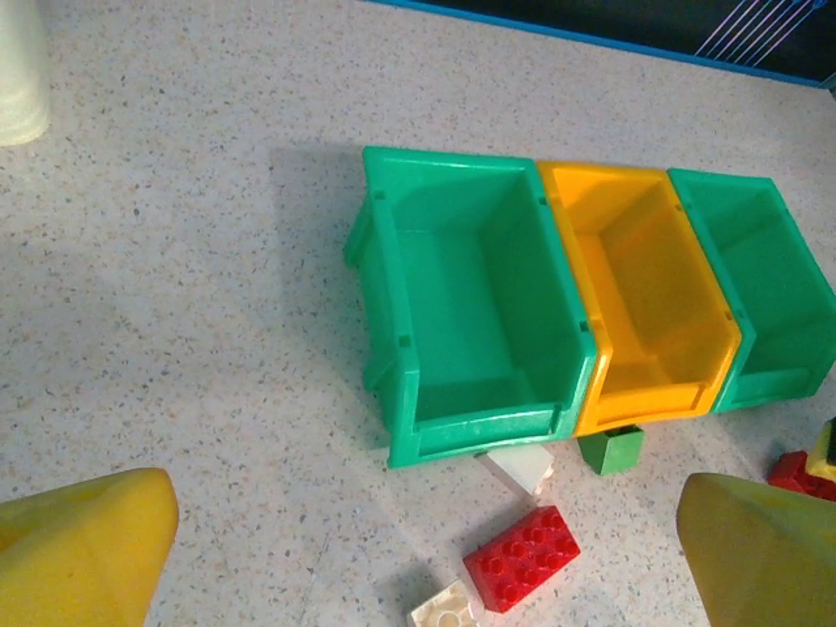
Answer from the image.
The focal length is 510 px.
the white lego at column 524, row 469 L/R: Right.
